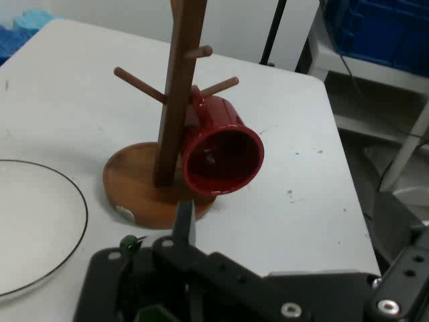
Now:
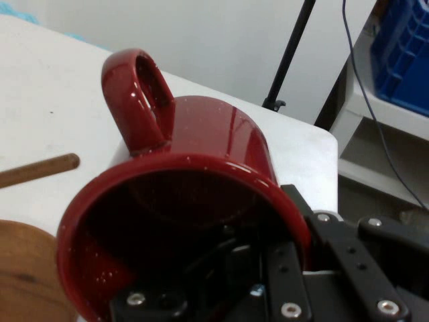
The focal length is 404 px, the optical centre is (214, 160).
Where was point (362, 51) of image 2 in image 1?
[318, 18]
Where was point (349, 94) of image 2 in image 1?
[316, 54]
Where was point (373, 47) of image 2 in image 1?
[326, 14]
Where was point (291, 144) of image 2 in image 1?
[293, 88]
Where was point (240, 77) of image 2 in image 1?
[228, 51]
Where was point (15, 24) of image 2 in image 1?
[72, 25]
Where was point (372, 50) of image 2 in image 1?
[325, 17]
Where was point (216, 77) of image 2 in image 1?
hidden
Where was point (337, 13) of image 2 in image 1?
out of view
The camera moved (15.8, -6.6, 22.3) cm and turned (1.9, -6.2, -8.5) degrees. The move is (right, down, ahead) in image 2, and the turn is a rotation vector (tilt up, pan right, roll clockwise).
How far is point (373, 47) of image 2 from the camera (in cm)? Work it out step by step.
Same point in image 1: (326, 14)
Lens distortion: small
Corrected for the turn = (326, 14) rotated by (-1.9, 6.2, 8.5) degrees = (393, 45)
Shift in x = 393 − 373 = 20 px
Pixels from centre = 393 − 214 = 179 px
Depth = (focal length × move right − pixels from centre × move ahead) ÷ shift = (404 × 15.8 − 179 × 22.3) ÷ 20 = (6383.2 − 3991.7) ÷ 20 = 2391.5 ÷ 20 = 119.6 cm
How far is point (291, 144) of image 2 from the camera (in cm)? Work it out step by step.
Same point in image 1: (293, 88)
Lens distortion: small
Corrected for the turn = (293, 88) rotated by (-1.9, 6.2, 8.5) degrees = (348, 116)
Shift in x = 348 − 291 = 57 px
Pixels from centre = 348 − 214 = 134 px
Depth = (focal length × move right − pixels from centre × move ahead) ÷ shift = (404 × 15.8 − 134 × 22.3) ÷ 57 = (6383.2 − 2988.2) ÷ 57 = 3395 ÷ 57 = 59.6 cm
